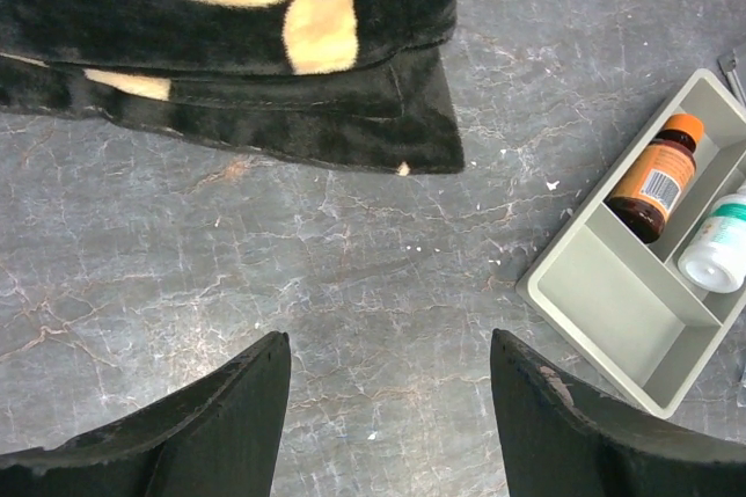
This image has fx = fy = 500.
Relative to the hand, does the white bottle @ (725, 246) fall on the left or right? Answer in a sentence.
To reach the white bottle @ (725, 246), the hand has to go right.
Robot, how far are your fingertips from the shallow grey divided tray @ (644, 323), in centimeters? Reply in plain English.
Straight-line range from the fingertips to the shallow grey divided tray @ (644, 323): 30.9 centimeters.
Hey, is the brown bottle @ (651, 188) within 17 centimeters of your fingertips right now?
nope
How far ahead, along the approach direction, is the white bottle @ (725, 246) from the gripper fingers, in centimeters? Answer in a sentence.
The forward offset of the white bottle @ (725, 246) from the gripper's fingertips along the gripper's axis is 16.5 centimeters.
